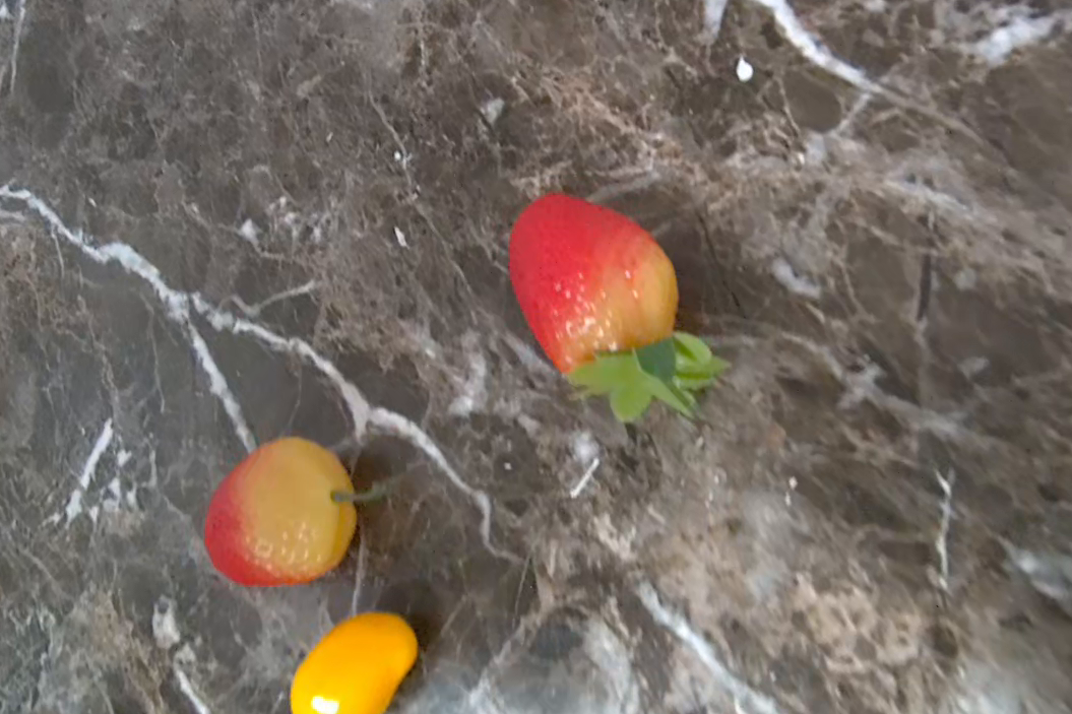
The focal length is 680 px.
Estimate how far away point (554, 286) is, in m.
0.175
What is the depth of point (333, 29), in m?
0.257
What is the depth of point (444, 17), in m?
0.240
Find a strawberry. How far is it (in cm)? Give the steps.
Position in the image: (589, 266)
Edge pixels: (542, 346), (675, 274)
Size in the image = √((675 - 542)² + (346 - 274)²) = 151 px
Physical size ≈ 3.8 cm
Depth = focal length × physical size / size in the image = 680 × 3.8 / 151 = 17.1 cm
